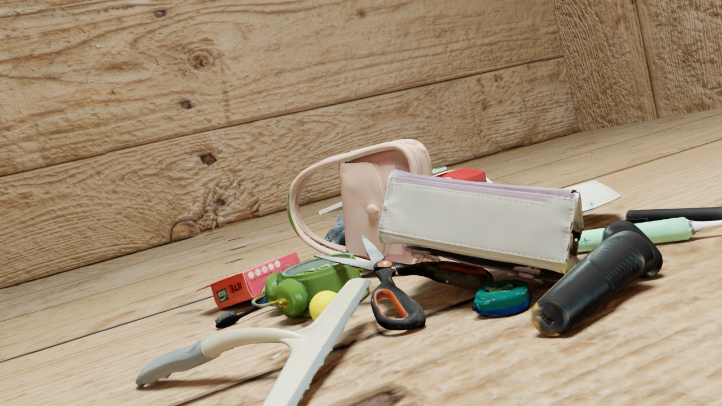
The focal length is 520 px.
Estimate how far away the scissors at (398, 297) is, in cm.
60.6
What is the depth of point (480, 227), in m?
0.527
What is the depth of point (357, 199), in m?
0.746
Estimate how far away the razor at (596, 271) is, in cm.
46.7
